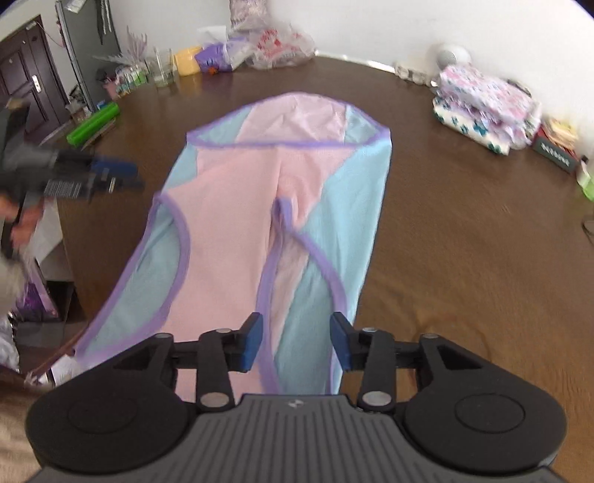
- the surface at (x=381, y=37) depth estimate (inches): 21.0
- depth of the surface at (x=65, y=245) (inches): 10.8
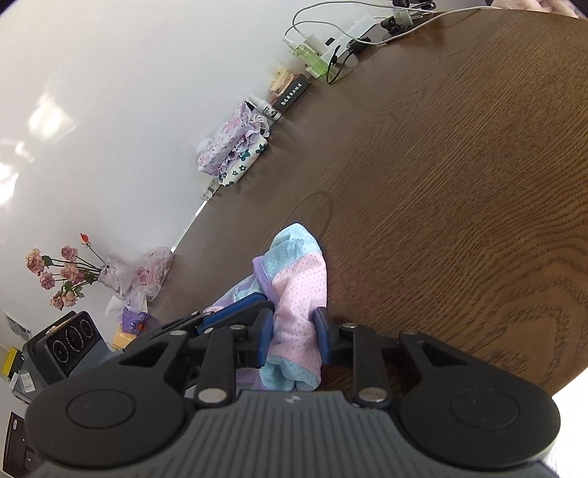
- the surface at (x=499, y=146) depth estimate (inches): 4.6
- depth of the surface at (x=416, y=79) (inches): 8.5
